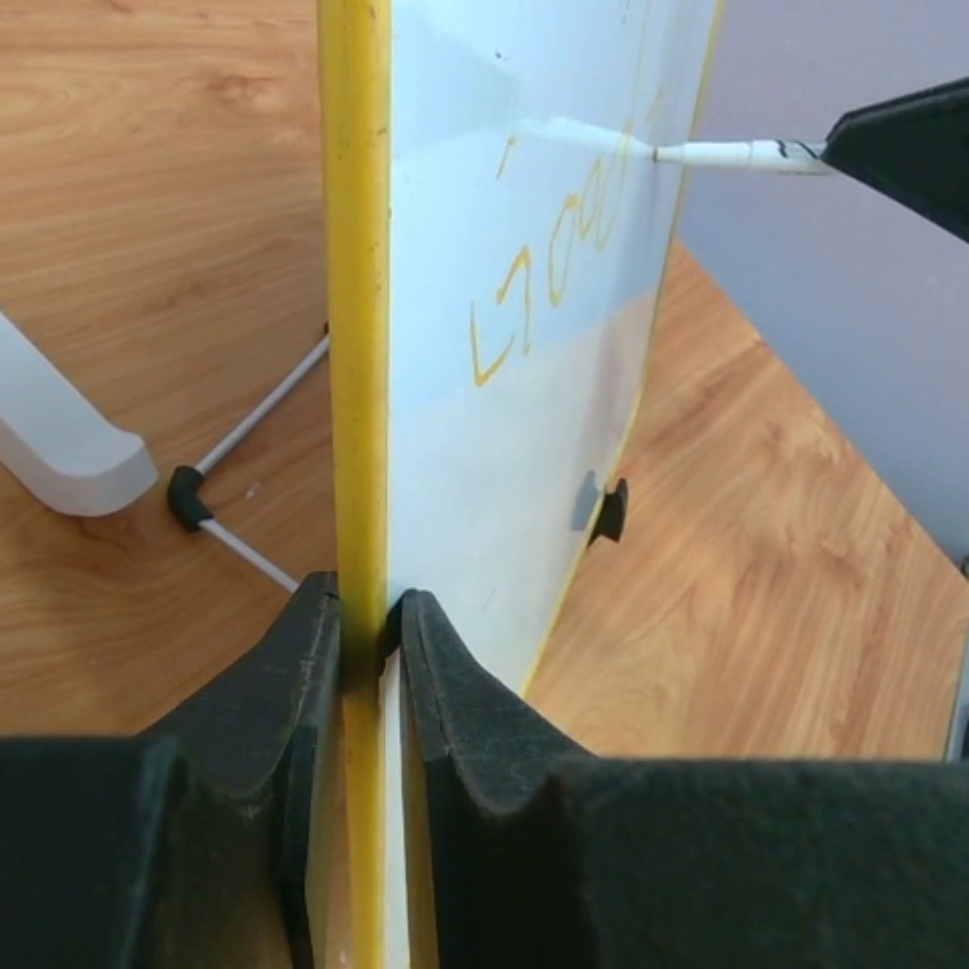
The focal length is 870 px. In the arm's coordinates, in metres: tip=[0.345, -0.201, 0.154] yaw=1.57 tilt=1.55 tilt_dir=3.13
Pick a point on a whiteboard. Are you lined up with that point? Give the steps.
Whiteboard: pixel (493, 301)
Where the gripper would land if lowered vertically: (370, 601)
Offset right in the picture ≈ 0.000 m
Offset up in the picture ≈ 0.036 m
Picture right, in the arm's axes = (cos(yaw), sin(yaw)) = (cos(1.57), sin(1.57)) = (0.001, 1.000)
Picture up, in the arm's axes = (-sin(yaw), cos(yaw)) = (-1.000, 0.001)
Move = offset right * picture right + offset up * picture up = 0.000 * (0.001, 1.000) + 0.036 * (-1.000, 0.001) = (-0.036, 0.000) m
New position = tip + move = (0.345, -0.201) + (-0.036, 0.000) = (0.309, -0.201) m
Length of the move = sqrt((-0.036)^2 + 0.000^2) = 0.036 m
Lined up (within 0.02 m)? 0.036 >= 0.02, so no
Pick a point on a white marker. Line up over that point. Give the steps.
White marker: pixel (760, 156)
Where the gripper would land if lowered vertically: (370, 601)
Offset right in the picture ≈ 0.114 m
Offset up in the picture ≈ 0.179 m
Picture right, in the arm's axes = (cos(yaw), sin(yaw)) = (cos(1.57), sin(1.57)) = (0.001, 1.000)
Picture up, in the arm's axes = (-sin(yaw), cos(yaw)) = (-1.000, 0.001)
Move = offset right * picture right + offset up * picture up = 0.114 * (0.001, 1.000) + 0.179 * (-1.000, 0.001) = (-0.179, 0.114) m
New position = tip + move = (0.345, -0.201) + (-0.179, 0.114) = (0.166, -0.087) m
Length of the move = sqrt((-0.179)^2 + 0.114^2) = 0.212 m
Lined up before moving (within 0.02 m)? 0.212 >= 0.02, so no
